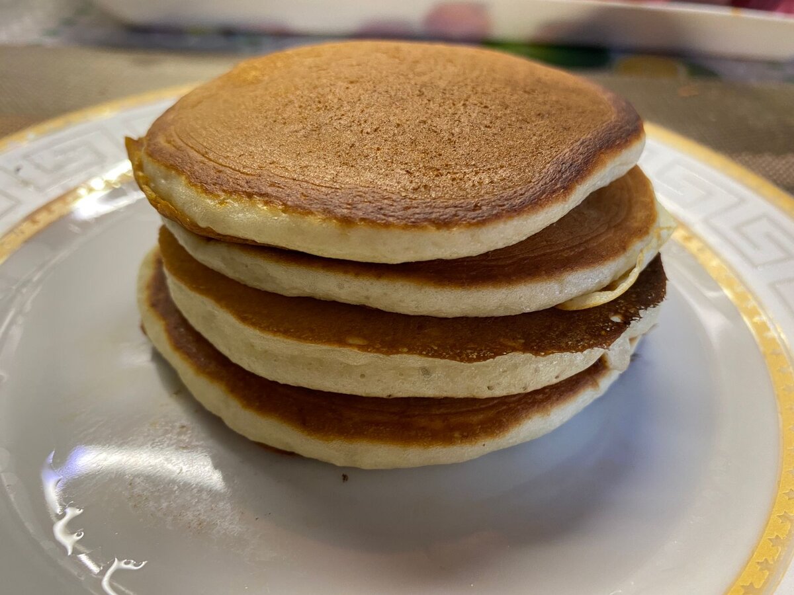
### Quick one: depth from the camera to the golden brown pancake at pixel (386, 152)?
20.2 cm

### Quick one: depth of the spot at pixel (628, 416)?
22.8 cm

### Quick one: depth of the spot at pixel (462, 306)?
19.7 cm

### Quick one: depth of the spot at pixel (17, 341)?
23.7 cm

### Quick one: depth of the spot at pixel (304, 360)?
20.5 cm

